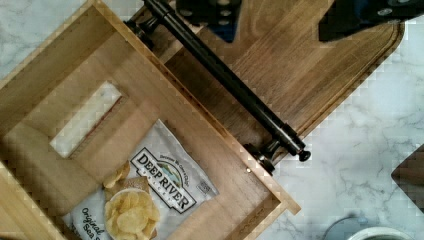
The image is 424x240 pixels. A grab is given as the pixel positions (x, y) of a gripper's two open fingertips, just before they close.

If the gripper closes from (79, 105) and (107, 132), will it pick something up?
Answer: Yes

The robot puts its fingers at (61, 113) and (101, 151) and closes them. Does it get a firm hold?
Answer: Yes

